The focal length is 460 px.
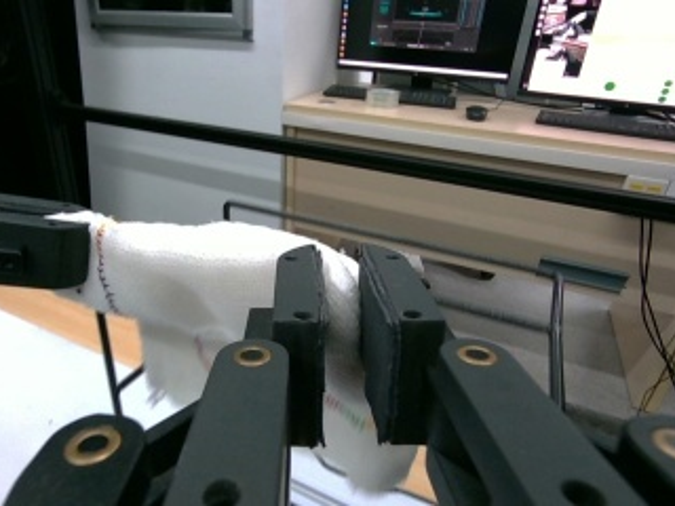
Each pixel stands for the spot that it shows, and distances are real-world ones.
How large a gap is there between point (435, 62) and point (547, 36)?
1.129ft

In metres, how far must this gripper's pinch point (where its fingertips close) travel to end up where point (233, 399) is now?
0.058

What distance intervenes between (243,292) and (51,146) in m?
1.628

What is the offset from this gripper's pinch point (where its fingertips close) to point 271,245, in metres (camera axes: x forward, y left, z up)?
(0.009, 0.017, 0.010)

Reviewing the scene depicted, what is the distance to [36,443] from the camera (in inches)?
16.08

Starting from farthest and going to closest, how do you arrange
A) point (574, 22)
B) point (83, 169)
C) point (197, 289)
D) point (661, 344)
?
point (83, 169) → point (574, 22) → point (661, 344) → point (197, 289)

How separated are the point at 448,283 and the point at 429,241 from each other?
542mm

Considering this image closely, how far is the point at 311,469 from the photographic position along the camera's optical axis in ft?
1.369

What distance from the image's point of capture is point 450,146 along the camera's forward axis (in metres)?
1.255

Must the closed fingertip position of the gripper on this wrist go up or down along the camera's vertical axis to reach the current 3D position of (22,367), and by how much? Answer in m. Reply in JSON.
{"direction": "down", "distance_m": 0.123}

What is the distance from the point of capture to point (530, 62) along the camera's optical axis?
1461 mm

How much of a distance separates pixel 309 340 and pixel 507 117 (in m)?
1.467

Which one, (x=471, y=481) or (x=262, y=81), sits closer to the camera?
(x=471, y=481)

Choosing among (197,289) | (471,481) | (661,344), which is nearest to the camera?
(471,481)

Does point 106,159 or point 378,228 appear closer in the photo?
point 378,228

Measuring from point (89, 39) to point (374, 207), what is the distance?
46.25 inches

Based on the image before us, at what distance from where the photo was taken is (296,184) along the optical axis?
1.553m

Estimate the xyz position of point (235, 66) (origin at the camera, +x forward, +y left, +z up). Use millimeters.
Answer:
(1397, 319, 580)

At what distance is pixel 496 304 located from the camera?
1.823 metres

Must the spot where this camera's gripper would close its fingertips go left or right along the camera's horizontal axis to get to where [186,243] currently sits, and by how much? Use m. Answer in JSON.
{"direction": "left", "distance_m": 0.044}

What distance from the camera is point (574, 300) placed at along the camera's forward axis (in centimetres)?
189.7

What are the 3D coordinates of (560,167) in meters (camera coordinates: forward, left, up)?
(1.187, -0.550, 0.213)

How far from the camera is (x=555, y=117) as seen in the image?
1345mm

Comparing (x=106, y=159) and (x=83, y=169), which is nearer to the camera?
(x=83, y=169)

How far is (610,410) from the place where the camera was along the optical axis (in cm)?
138.7

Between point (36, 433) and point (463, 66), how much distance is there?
5.164 ft

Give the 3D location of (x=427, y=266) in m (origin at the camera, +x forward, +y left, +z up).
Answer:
(2.051, -0.388, -0.060)
